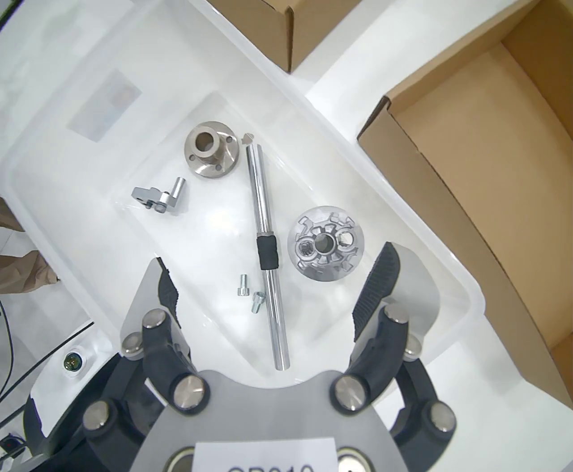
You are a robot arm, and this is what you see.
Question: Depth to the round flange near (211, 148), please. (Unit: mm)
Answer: The camera is 205 mm from the round flange near (211, 148).

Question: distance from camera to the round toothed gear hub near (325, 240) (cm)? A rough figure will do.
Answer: Maybe 16 cm.

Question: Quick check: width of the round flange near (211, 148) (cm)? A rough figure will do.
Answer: Just about 6 cm.

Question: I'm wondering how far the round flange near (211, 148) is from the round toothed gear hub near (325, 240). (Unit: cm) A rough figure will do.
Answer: Best guess: 14 cm.

